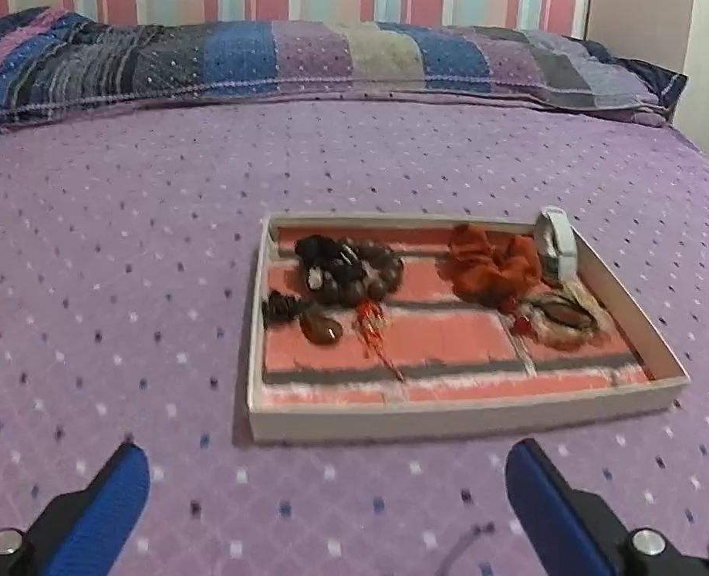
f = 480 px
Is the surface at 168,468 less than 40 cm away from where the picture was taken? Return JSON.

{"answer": true}

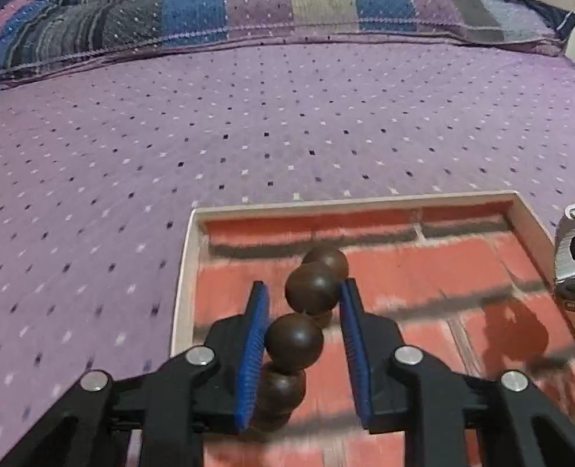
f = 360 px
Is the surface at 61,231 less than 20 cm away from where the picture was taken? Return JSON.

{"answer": false}

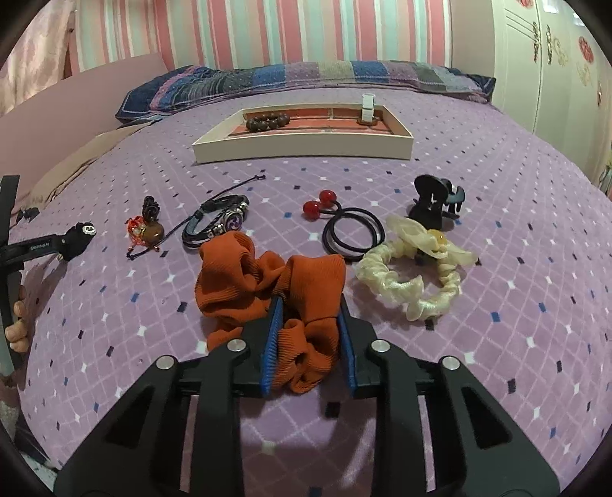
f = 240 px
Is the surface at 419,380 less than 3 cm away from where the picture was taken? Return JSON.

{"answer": false}

